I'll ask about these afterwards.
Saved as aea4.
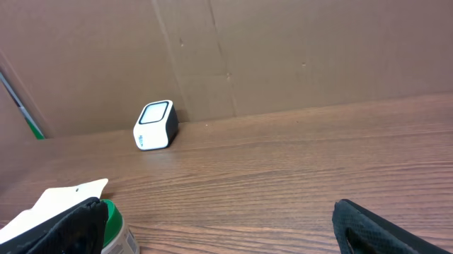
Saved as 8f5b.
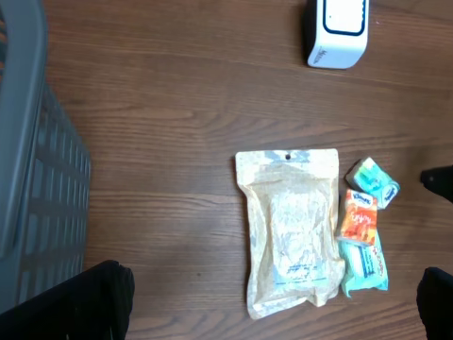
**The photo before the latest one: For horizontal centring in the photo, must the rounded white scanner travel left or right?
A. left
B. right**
B.

